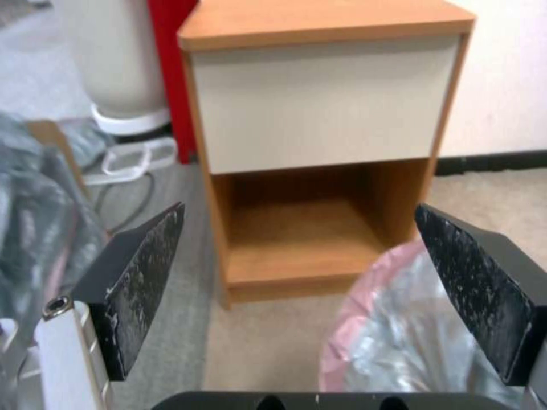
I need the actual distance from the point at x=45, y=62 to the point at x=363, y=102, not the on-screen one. 2230 mm
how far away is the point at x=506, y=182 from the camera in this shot 873 mm
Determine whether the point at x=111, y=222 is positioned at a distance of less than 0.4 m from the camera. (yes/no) No
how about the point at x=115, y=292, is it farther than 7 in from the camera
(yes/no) No
